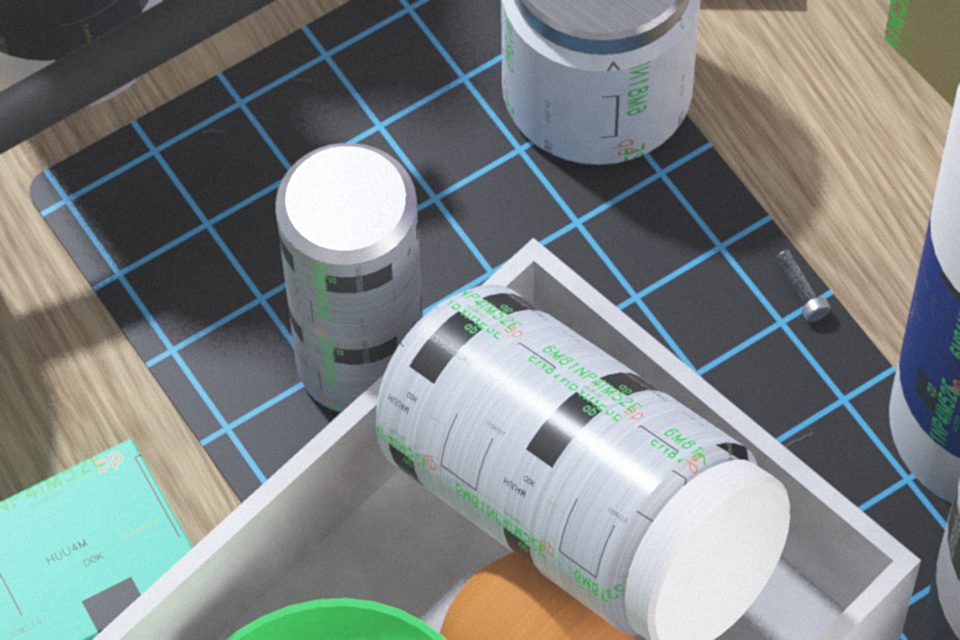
Any idea how far the jar located at (581, 467) is from the can located at (348, 266)? Use cm. Answer: ~13 centimetres.
Report the depth value at the jar located at (581, 467). Use cm. Answer: ~118 centimetres.
Between the point at (366, 357) and the bolt located at (804, 289), what's the distance? Use cm. Answer: ~19 centimetres.
what is distance of the point at (910, 594) to the camera
Use cm. Answer: ~127 centimetres.
Say how far the point at (334, 296) is from the point at (23, 270). Use cm. Answer: ~19 centimetres.
how far between the point at (75, 103) and the point at (577, 396)
Use cm. Answer: ~25 centimetres.
Depth estimate for the can located at (348, 266), please. Use cm. Answer: ~124 centimetres.
dist the point at (910, 594) to the point at (649, 147)? Use cm. Answer: ~24 centimetres.
